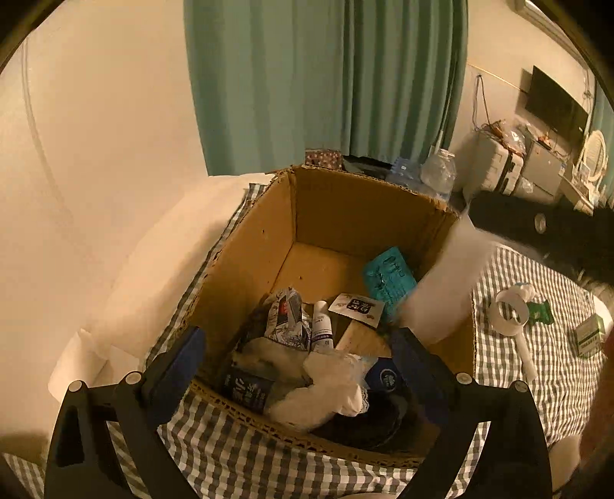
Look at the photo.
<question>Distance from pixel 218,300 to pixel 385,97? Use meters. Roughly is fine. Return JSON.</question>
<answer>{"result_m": 1.9}</answer>
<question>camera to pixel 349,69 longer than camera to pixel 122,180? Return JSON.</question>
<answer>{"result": true}</answer>
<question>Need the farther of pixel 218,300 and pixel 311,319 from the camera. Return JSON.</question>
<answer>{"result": "pixel 311,319"}</answer>
